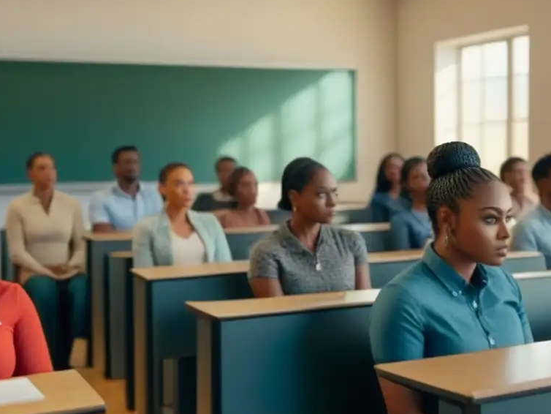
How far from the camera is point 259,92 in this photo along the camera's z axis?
725cm

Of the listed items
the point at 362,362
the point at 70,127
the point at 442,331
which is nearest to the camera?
the point at 442,331

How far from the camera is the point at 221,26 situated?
711 centimetres

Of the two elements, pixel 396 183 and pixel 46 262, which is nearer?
pixel 46 262

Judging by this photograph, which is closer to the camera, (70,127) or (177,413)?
(177,413)

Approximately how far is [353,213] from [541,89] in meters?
1.81

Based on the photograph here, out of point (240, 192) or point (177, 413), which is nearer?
point (177, 413)

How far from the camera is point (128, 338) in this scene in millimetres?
3792

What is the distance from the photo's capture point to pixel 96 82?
6658mm

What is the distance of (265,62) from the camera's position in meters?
7.29

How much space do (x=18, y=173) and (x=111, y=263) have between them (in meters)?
2.64

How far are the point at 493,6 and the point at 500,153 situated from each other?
1270 millimetres

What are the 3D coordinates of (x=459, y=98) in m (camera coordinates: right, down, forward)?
(1.75, -1.03, 7.62)

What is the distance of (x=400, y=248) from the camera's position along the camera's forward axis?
4280mm

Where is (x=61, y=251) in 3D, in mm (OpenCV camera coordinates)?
(-1270, 263, 4720)

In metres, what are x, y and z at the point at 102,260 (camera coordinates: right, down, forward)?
(-0.97, 0.30, 4.47)

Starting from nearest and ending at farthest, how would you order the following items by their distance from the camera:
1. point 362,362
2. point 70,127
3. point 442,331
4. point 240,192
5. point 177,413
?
point 442,331 → point 362,362 → point 177,413 → point 240,192 → point 70,127

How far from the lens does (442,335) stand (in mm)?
1840

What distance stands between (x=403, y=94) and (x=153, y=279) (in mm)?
5263

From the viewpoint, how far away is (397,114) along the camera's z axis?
801 centimetres

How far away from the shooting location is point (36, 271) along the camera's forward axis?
14.9ft

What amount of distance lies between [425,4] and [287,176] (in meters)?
5.00

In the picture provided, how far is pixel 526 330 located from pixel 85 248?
3153 millimetres
